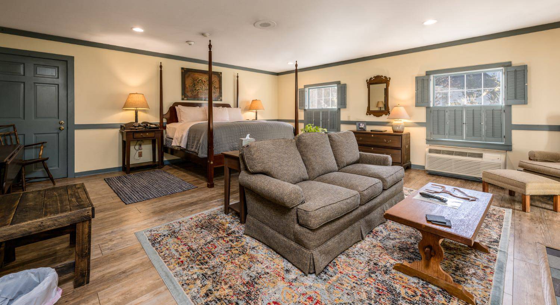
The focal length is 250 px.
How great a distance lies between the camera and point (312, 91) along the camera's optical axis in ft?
23.1

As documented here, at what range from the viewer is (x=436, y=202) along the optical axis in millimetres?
2094

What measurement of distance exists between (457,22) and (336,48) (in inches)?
77.4

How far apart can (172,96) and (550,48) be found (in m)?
6.63

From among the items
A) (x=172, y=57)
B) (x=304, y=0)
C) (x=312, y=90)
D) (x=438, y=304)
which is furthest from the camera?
(x=312, y=90)

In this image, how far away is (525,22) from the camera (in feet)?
12.0

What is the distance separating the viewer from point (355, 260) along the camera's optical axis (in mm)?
1952

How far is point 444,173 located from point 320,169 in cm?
326

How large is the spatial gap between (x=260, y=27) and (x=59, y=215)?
3.38 m

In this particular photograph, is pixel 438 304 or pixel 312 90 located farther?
pixel 312 90

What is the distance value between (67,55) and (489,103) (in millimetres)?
7223

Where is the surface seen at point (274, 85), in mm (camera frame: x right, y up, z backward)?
(-155, 2054, -7789)

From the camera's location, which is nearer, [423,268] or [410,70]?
[423,268]

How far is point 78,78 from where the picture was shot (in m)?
4.46

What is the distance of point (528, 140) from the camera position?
3969 millimetres

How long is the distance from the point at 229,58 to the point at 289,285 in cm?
530

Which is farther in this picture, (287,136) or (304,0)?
(287,136)

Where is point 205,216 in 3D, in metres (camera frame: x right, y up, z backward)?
(-0.82, -0.70, -2.80)

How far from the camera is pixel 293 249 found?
1.87m

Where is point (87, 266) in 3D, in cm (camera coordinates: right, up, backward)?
(-126, -74, -166)

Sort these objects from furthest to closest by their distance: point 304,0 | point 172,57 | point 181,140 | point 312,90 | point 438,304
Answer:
1. point 312,90
2. point 172,57
3. point 181,140
4. point 304,0
5. point 438,304

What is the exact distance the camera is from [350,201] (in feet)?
6.62

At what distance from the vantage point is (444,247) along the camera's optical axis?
215 centimetres
